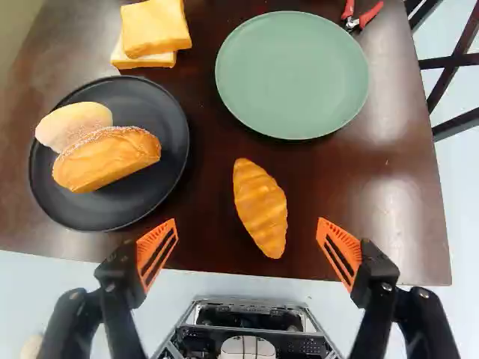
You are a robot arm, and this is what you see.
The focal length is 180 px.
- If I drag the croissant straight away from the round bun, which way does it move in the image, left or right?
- Right
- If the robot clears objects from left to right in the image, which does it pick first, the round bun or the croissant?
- The round bun
